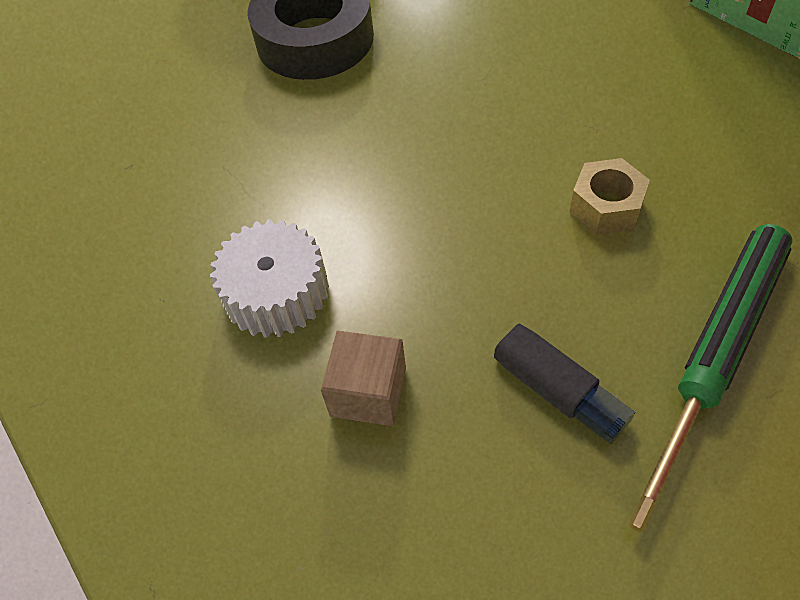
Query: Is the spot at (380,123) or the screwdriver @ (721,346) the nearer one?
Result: the screwdriver @ (721,346)
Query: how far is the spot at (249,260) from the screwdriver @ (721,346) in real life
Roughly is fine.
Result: ~17 cm
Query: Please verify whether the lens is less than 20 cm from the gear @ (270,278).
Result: nope
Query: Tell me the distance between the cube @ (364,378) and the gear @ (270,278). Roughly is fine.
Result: ~6 cm
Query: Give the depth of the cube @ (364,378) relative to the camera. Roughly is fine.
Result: ~25 cm
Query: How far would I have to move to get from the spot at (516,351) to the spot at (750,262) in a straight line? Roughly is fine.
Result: ~9 cm
